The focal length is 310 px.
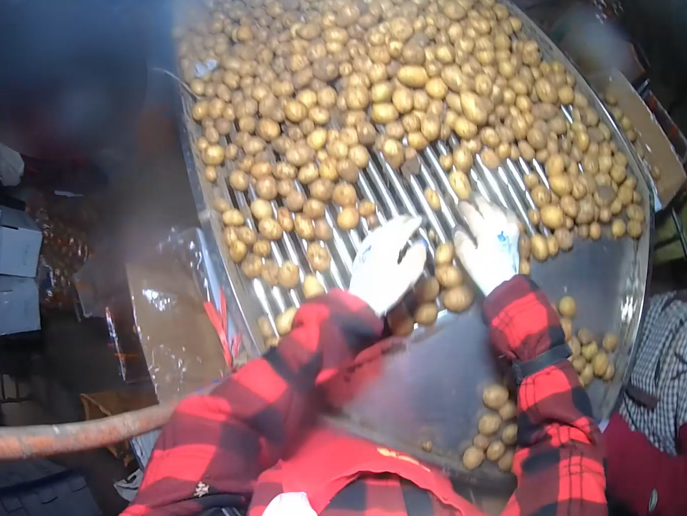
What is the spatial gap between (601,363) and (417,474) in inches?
20.31

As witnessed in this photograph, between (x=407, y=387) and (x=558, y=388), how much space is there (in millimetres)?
321

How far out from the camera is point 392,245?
0.403 m

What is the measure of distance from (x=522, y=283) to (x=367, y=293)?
209 mm

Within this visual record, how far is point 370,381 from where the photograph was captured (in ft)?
1.813

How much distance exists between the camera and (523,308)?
1.111ft

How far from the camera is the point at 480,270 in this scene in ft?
1.333

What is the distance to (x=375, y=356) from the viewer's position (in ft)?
1.827

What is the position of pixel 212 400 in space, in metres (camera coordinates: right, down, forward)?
(-0.137, 0.153, 0.279)

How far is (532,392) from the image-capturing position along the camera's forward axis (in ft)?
0.938

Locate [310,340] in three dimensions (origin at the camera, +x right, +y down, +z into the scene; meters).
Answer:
(-0.037, 0.095, 0.344)

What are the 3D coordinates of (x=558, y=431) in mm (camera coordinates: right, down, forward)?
(232, 193, 233)

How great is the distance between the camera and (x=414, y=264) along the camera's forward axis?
398 mm

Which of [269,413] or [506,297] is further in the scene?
[506,297]

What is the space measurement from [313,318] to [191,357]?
1.700 feet

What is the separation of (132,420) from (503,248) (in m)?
0.510

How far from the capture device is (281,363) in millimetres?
338

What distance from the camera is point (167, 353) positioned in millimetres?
642

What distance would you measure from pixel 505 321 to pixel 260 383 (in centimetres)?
30.8
